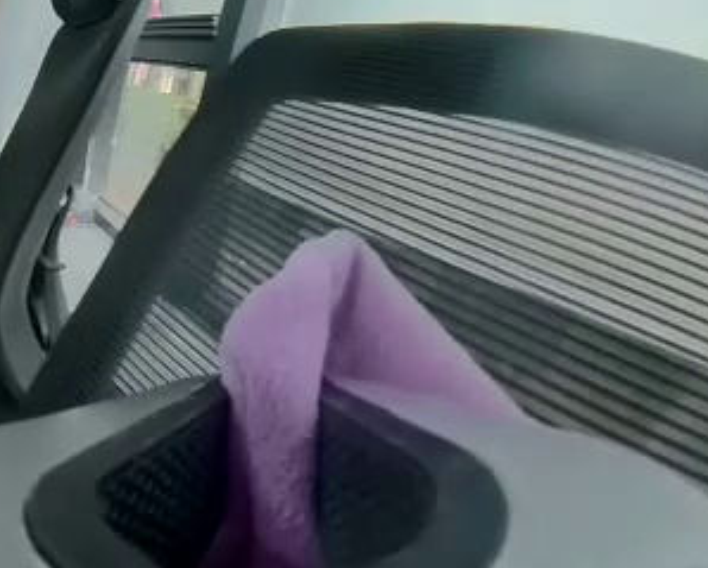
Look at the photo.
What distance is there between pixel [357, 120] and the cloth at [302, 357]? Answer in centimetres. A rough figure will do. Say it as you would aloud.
Eleven centimetres.
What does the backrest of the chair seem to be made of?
It seems to be made of a dark mesh stretched across a frame.
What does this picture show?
A gripper at the bottom of the view holds a purple cloth in front of a mesh-backed chair, with a window in the background.
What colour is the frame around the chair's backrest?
The frame of the backrest is black.
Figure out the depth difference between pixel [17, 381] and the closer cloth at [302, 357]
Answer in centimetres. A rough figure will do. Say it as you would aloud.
Twenty-three centimetres.
